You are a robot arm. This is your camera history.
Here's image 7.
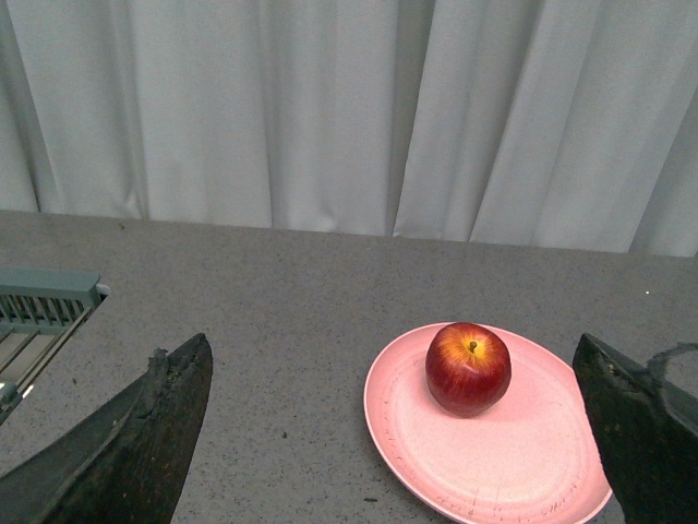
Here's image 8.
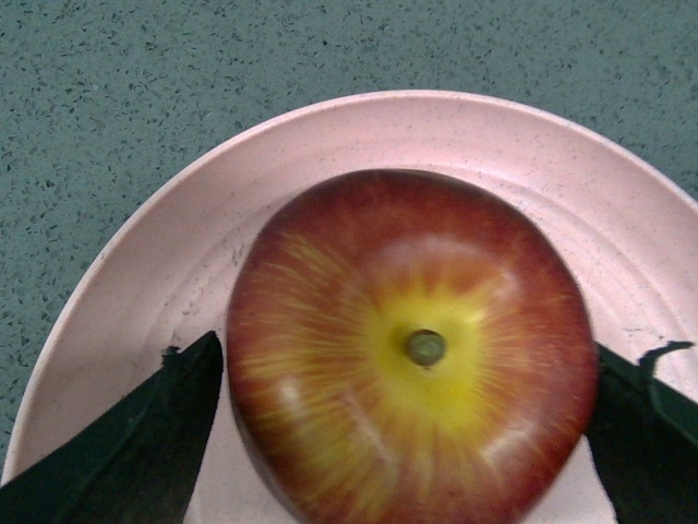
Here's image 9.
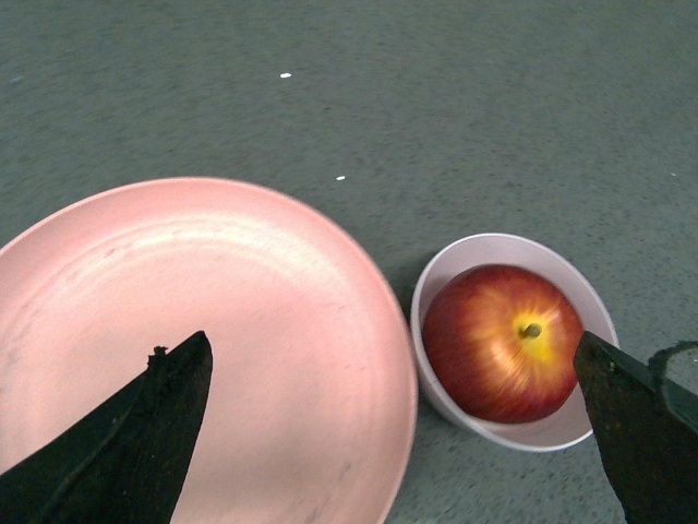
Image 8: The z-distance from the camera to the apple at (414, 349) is 0.069 m.
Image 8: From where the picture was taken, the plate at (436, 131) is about 0.141 m away.
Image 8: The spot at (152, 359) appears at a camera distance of 0.126 m.
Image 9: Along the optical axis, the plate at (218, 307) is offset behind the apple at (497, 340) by 0.040 m.
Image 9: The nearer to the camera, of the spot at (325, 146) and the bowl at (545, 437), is the bowl at (545, 437).
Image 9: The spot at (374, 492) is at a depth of 0.204 m.
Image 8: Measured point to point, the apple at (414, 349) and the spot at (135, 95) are 0.151 m apart.
